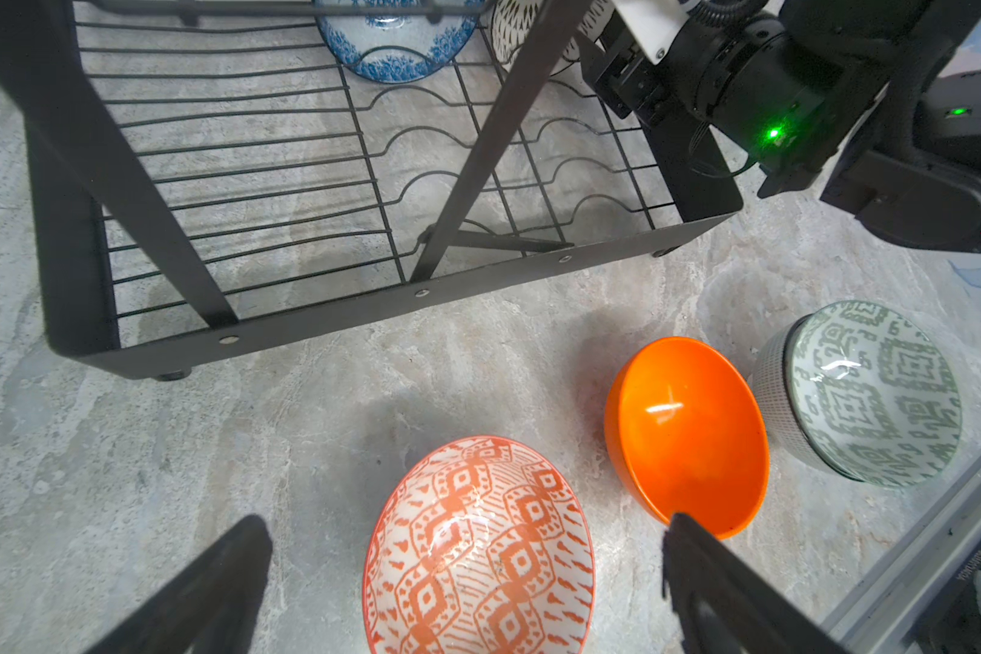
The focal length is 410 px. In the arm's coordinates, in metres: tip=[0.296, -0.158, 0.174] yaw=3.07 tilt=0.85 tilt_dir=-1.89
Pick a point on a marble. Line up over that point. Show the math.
Marble: pixel (71, 476)
Spot straight below the gripper: (399, 498)
Gap right in the image ≈ -0.157 m
Gap up in the image ≈ 0.011 m
Image right, in the arm's axes = (cos(yaw), sin(yaw)) = (cos(3.07), sin(3.07)) = (-0.997, 0.072)
Image up, in the arm's axes = (-sin(yaw), cos(yaw)) = (-0.072, -0.997)
Move = gap right × image right + gap up × image up = -0.157 × (-0.997, 0.072) + 0.011 × (-0.072, -0.997) = (0.156, -0.022) m
New position = tip + move = (0.296, -0.158) + (0.156, -0.022) = (0.452, -0.180) m
Length of the move = √(0.156² + (-0.022)²) = 0.158 m
Lined up to begin with (within 0.02 m)? 0.158 ≥ 0.02, so no
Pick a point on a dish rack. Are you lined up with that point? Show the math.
Dish rack: pixel (268, 200)
Spot straight below the gripper: (399, 498)
Gap right in the image ≈ -0.089 m
Gap up in the image ≈ 0.168 m
Image right, in the arm's axes = (cos(yaw), sin(yaw)) = (cos(3.07), sin(3.07)) = (-0.997, 0.072)
Image up, in the arm's axes = (-sin(yaw), cos(yaw)) = (-0.072, -0.997)
Move = gap right × image right + gap up × image up = -0.089 × (-0.997, 0.072) + 0.168 × (-0.072, -0.997) = (0.077, -0.174) m
New position = tip + move = (0.296, -0.158) + (0.077, -0.174) = (0.373, -0.332) m
Length of the move = √(0.077² + (-0.174)²) = 0.190 m
Lined up (within 0.02 m)? 0.190 ≥ 0.02, so no
